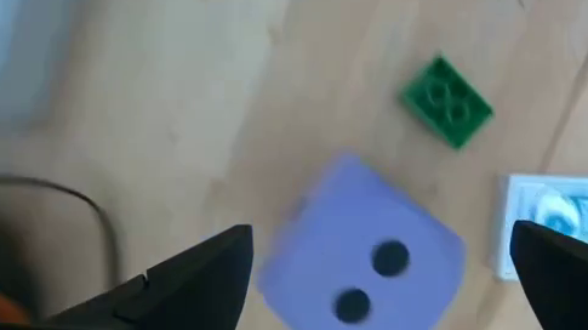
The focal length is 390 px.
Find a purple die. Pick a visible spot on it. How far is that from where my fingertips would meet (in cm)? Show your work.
Where the fingertips would meet: pixel (380, 235), depth ≈ 11.0 cm
Purple die: pixel (359, 262), depth ≈ 17.3 cm
Ahead = object depth - fingertip depth = 17.3 - 11.0 = 6.3 cm
Right of the fingertips ≈ -0.3 cm
Down from the fingertips ≈ 2.3 cm
Distance = √(ahead² + right² + down²) = √(6.3² + (-0.3)² + 2.3²) = 6.7 cm
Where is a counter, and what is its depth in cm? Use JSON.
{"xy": [195, 102], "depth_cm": 23.6}
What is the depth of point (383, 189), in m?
0.17
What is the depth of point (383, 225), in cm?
17.2
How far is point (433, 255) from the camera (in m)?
0.18
